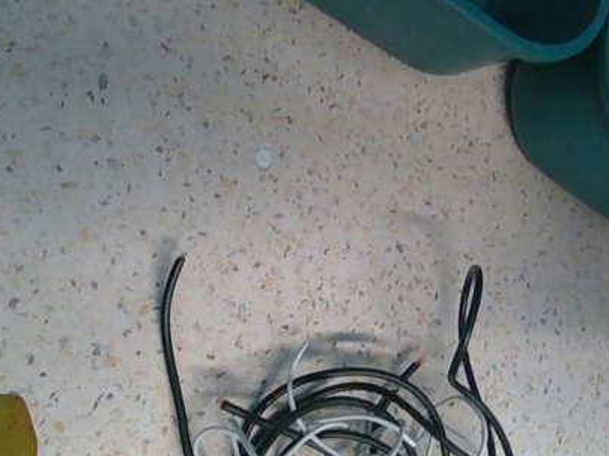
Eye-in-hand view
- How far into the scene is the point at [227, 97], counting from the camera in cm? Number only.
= 22.0
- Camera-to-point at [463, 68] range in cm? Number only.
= 24.5
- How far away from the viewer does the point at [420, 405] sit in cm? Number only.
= 25.3
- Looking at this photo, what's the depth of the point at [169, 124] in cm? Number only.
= 20.9
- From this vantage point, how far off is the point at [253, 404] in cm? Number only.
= 21.7
